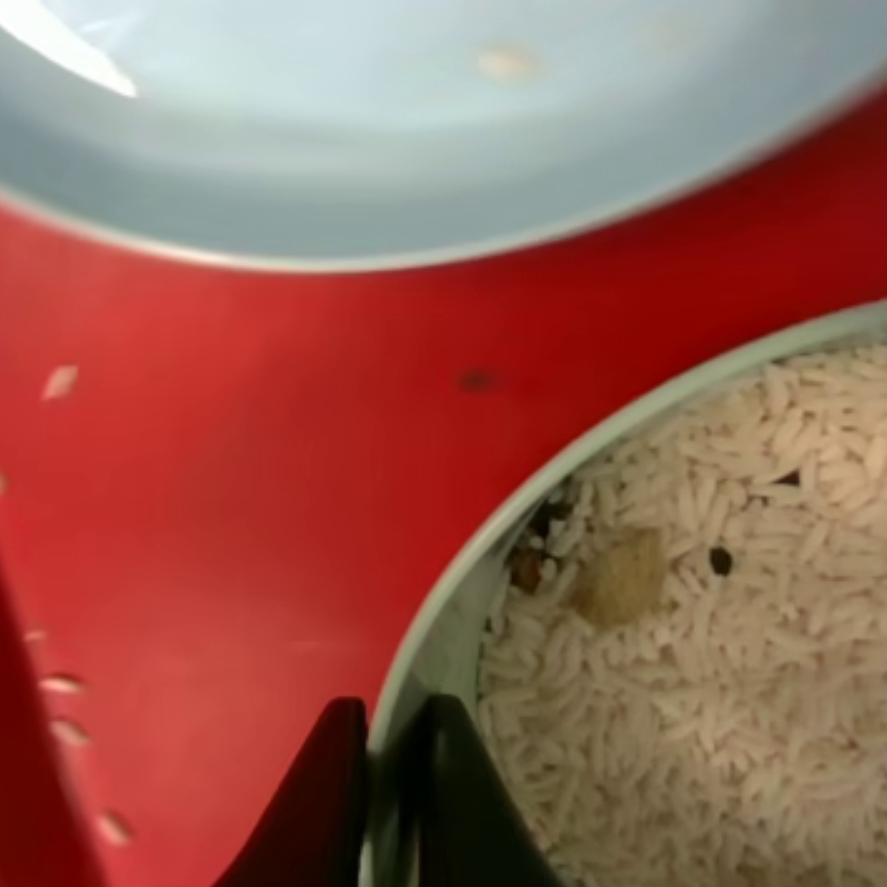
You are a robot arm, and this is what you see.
Query: If the light-blue plate near (306,136) gets towed away from the middle of the image, which side goes first, left or right?
Result: Left
Query: Would the red serving tray near (306,417) be on the left or right hand side of a person looking over the camera's shoulder?
Result: Left
